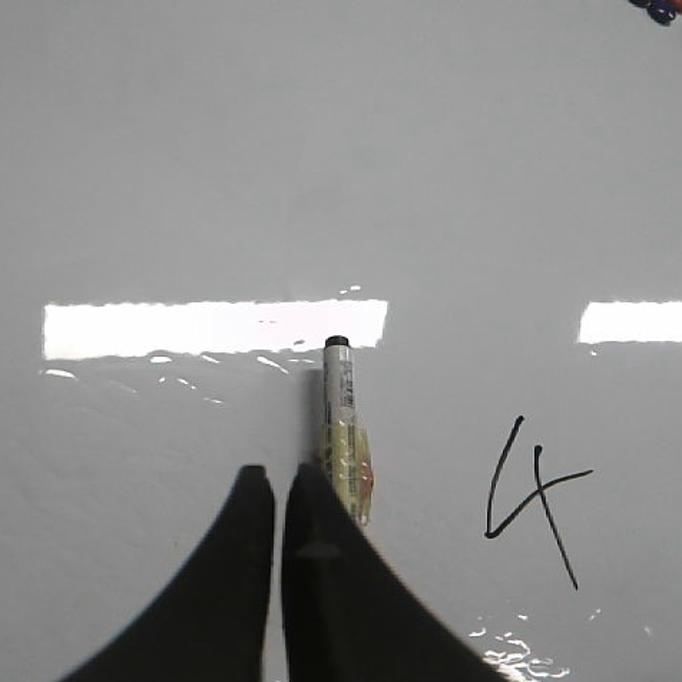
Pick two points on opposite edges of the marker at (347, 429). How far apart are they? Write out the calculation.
Physical span ≈ 2.1 cm
Edges: (322, 434), (362, 427)
Span in the image = √((362 - 322)² + (434 - 427)²) = 41 px
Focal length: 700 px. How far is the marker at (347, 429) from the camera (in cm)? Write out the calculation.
Distance from the camera = focal length × physical span / span in the image = 700 × 2.1 / 41 = 35.9 cm
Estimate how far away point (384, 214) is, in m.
0.447
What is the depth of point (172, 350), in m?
0.360
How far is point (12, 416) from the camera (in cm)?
32.2
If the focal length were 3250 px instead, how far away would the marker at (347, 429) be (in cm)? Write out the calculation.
Distance from the camera = focal length × physical span / span in the image = 3250 × 2.1 / 41 = 166.5 cm
